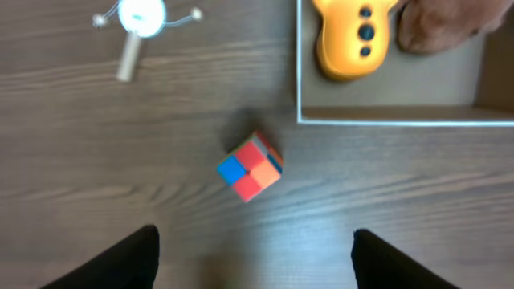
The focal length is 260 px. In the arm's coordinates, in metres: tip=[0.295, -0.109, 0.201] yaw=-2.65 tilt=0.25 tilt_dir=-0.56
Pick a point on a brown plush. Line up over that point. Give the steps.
Brown plush: at (439, 22)
Spot straight below the gripper: (280, 130)
Error right in the picture: about 0.125 m
Error up in the picture: about 0.104 m
Picture right, in the arm's axes = (cos(yaw), sin(yaw)) = (cos(-2.65), sin(-2.65)) = (-0.882, -0.472)
Picture up, in the arm's axes = (-sin(yaw), cos(yaw)) = (0.472, -0.882)
Move = error right * picture right + error up * picture up = 0.125 * (-0.882, -0.472) + 0.104 * (0.472, -0.882) = (-0.061, -0.151) m
Goal = tip + move = (0.295, -0.109) + (-0.061, -0.151) = (0.234, -0.260) m
Distance to move = sqrt((-0.061)^2 + (-0.151)^2) = 0.163 m
Lined up before the move (within 0.02 m)? 0.163 >= 0.02, so no
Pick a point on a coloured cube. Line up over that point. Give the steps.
Coloured cube: at (250, 168)
Spot straight below the gripper: (280, 130)
Error right in the picture: about -0.028 m
Error up in the picture: about -0.031 m
Picture right, in the arm's axes = (cos(yaw), sin(yaw)) = (cos(-2.65), sin(-2.65)) = (-0.882, -0.472)
Picture up, in the arm's axes = (-sin(yaw), cos(yaw)) = (0.472, -0.882)
Move = error right * picture right + error up * picture up = -0.028 * (-0.882, -0.472) + (-0.031) * (0.472, -0.882) = (0.010, 0.041) m
Goal = tip + move = (0.295, -0.109) + (0.010, 0.041) = (0.305, -0.068) m
Distance to move = sqrt(0.010^2 + 0.041^2) = 0.042 m
Lined up before the move (within 0.02 m)? 0.042 >= 0.02, so no
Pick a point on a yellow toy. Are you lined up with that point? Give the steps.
Yellow toy: at (354, 36)
Spot straight below the gripper: (280, 130)
Error right in the picture: about 0.059 m
Error up in the picture: about 0.093 m
Picture right, in the arm's axes = (cos(yaw), sin(yaw)) = (cos(-2.65), sin(-2.65)) = (-0.882, -0.472)
Picture up, in the arm's axes = (-sin(yaw), cos(yaw)) = (0.472, -0.882)
Move = error right * picture right + error up * picture up = 0.059 * (-0.882, -0.472) + 0.093 * (0.472, -0.882) = (-0.008, -0.110) m
Goal = tip + move = (0.295, -0.109) + (-0.008, -0.110) = (0.287, -0.219) m
Distance to move = sqrt((-0.008)^2 + (-0.110)^2) = 0.110 m
Lined up (within 0.02 m)? 0.110 >= 0.02, so no
